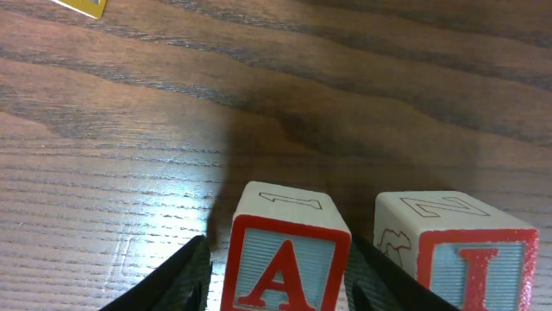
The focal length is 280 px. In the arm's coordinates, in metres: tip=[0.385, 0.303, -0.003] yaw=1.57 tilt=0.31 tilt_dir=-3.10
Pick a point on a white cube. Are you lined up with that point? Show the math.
White cube: pixel (290, 236)
Spot straight below the gripper: (272, 256)
Error right in the image ≈ 0.005 m
Error up in the image ≈ 0.017 m
Image right, in the arm's axes = (cos(yaw), sin(yaw)) = (cos(1.57), sin(1.57)) = (0.001, 1.000)
Image up, in the arm's axes = (-sin(yaw), cos(yaw)) = (-1.000, 0.001)
Move = error right · image right + error up · image up = 0.005 · (0.001, 1.000) + 0.017 · (-1.000, 0.001) = (-0.017, 0.005) m
Target = tip + move = (0.385, 0.303) + (-0.017, 0.005) = (0.368, 0.308) m
Length of the move = √((-0.017)² + 0.005²) = 0.018 m
Lined up (within 0.02 m)? 0.018 < 0.02, so yes
